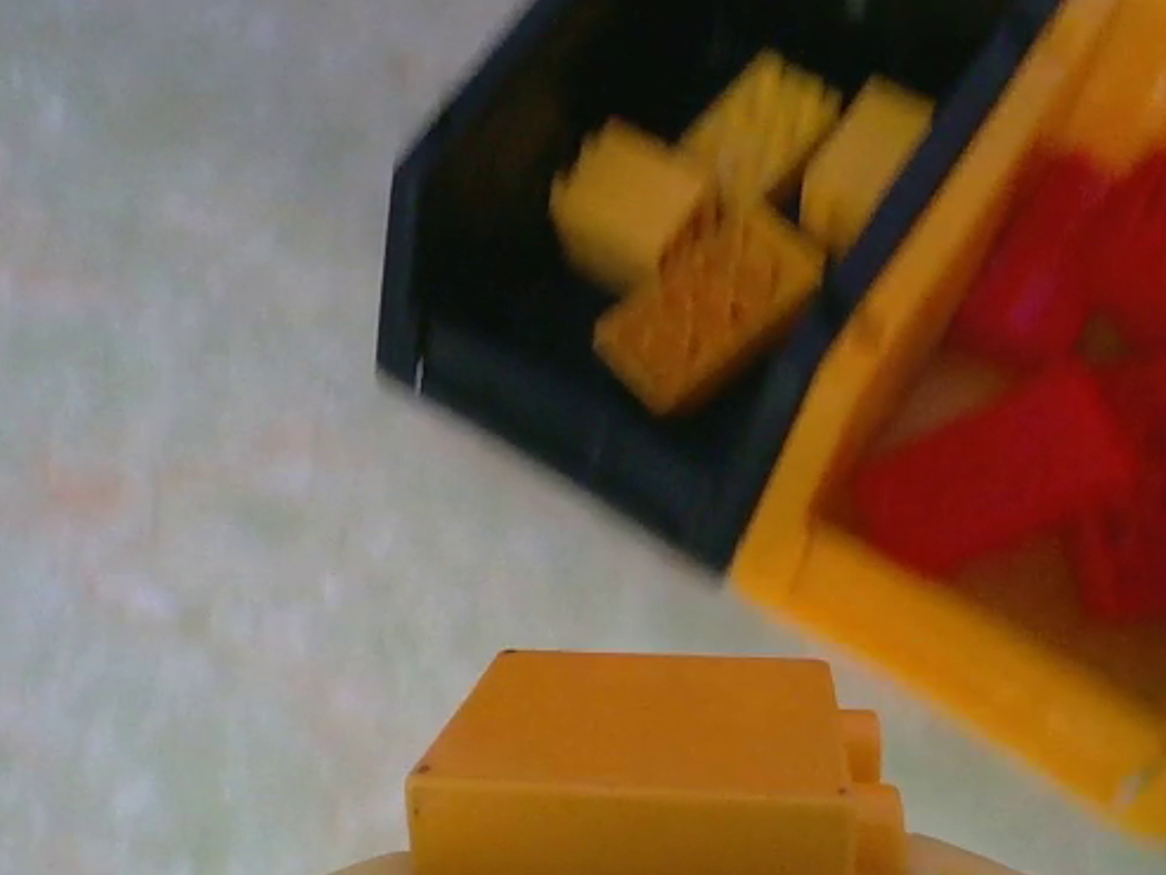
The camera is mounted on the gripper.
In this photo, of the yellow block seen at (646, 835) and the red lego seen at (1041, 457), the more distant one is the red lego.
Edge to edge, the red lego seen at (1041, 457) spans 34 mm.
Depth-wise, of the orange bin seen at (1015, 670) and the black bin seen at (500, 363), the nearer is the orange bin.
